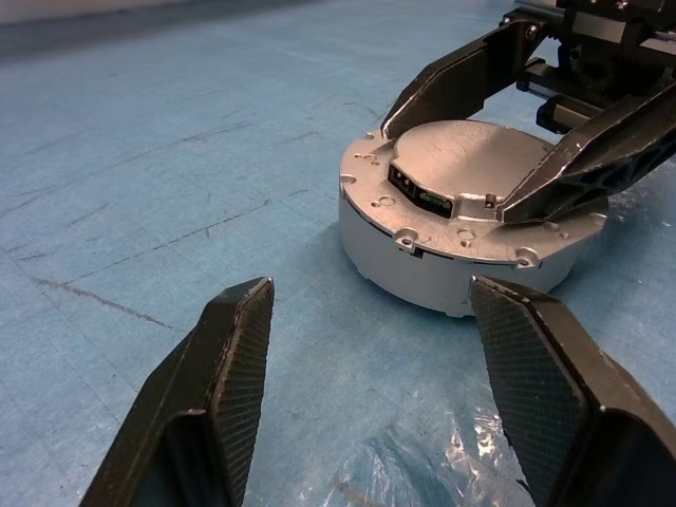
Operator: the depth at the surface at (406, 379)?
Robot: approx. 12.9 cm
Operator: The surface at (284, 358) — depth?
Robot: approx. 13.5 cm
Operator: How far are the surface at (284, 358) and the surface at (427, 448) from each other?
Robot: approx. 5.1 cm
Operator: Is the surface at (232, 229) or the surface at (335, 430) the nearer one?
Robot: the surface at (335, 430)
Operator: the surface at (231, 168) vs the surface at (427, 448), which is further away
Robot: the surface at (231, 168)
